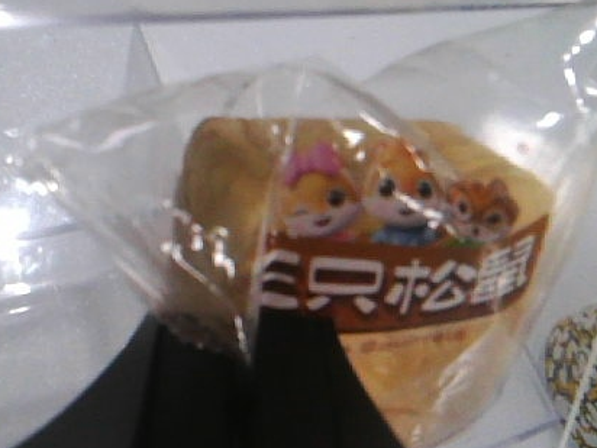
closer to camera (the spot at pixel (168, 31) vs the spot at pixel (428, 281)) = spot at pixel (428, 281)
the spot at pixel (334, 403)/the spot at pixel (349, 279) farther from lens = spot at pixel (349, 279)
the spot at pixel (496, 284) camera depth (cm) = 14.5
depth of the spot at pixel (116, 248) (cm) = 12.8
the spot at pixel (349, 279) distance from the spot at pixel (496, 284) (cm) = 3.8
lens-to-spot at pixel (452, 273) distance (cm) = 13.4
